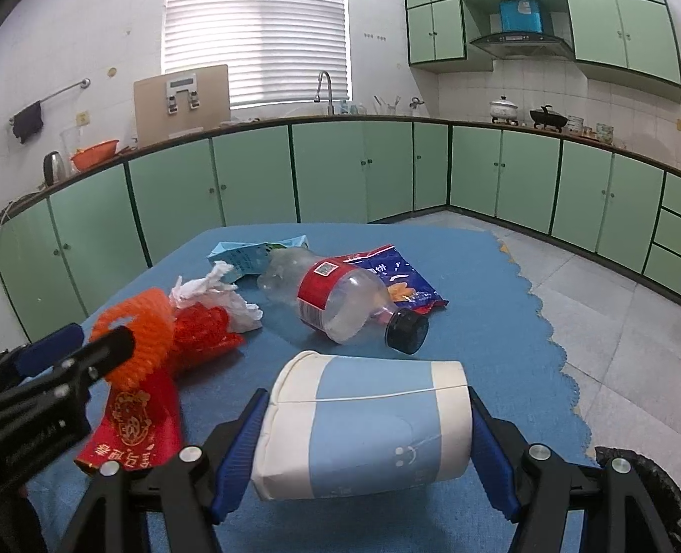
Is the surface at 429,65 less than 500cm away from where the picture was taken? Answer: Yes.
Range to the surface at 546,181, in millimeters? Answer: 1640mm.
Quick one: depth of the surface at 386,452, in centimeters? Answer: 8.4cm.
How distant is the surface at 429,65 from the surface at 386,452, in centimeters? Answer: 305.7cm.
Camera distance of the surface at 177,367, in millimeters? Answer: 194mm.
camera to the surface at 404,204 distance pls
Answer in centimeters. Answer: 216.0cm.
